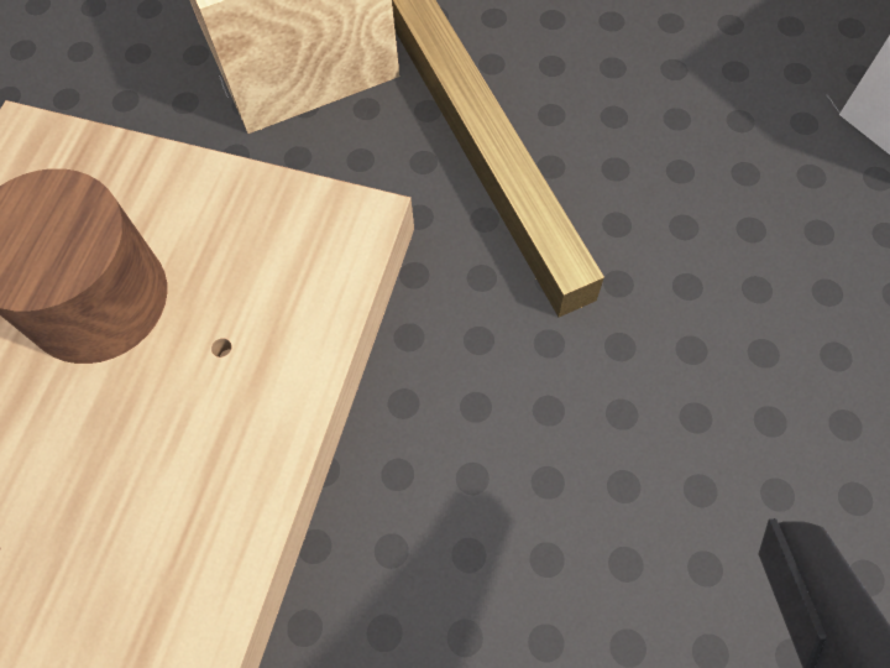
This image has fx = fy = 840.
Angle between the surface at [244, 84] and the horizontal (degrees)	90°
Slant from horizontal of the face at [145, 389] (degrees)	0°
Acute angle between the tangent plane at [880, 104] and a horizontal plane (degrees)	90°
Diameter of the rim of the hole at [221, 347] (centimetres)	0.4 centimeters
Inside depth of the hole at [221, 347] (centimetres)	0.6 centimeters
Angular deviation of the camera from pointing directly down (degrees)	24°
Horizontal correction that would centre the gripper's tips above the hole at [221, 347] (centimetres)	5.6 centimeters
